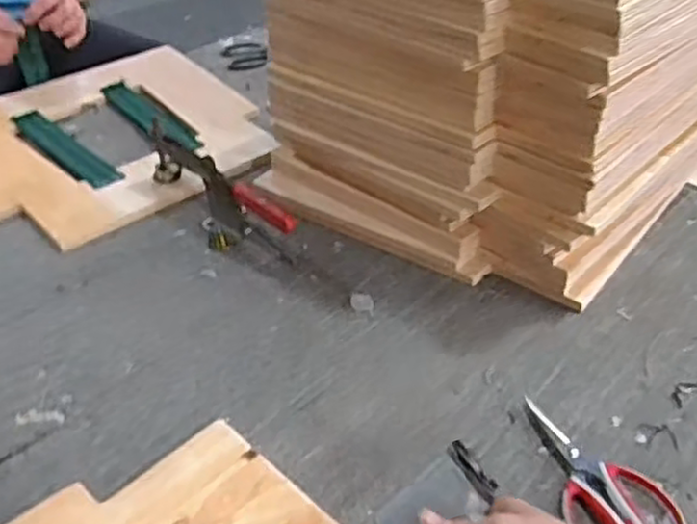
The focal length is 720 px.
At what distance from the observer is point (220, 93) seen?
1294mm

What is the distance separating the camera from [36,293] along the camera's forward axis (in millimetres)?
936

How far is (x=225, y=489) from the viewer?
680mm

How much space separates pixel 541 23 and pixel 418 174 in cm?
24.7

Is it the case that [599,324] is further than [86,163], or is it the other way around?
[86,163]

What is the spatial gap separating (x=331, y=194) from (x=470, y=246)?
22.8cm

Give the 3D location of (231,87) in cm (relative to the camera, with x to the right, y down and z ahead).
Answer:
(-21.0, -31.9, 131.1)

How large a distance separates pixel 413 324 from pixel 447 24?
338mm

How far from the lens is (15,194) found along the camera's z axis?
3.534 feet

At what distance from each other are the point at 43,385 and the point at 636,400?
0.627m

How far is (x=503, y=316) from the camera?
33.17 inches

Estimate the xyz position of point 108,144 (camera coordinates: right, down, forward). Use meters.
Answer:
(-0.386, -0.194, 1.198)

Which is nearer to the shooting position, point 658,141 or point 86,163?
point 658,141

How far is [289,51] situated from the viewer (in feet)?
3.037

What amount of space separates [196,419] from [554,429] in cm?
36.2

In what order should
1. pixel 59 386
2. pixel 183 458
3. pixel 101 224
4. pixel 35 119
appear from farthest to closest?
pixel 35 119, pixel 101 224, pixel 59 386, pixel 183 458

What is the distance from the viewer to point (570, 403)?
745 mm

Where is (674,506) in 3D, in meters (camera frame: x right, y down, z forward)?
(0.295, 0.219, 0.646)

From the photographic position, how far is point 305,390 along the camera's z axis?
78.1 cm

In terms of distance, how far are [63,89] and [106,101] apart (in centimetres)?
10.1

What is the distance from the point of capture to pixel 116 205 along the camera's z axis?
3.460 ft

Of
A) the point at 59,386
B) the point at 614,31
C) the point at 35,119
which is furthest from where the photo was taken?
the point at 35,119

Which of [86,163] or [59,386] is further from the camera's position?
[86,163]
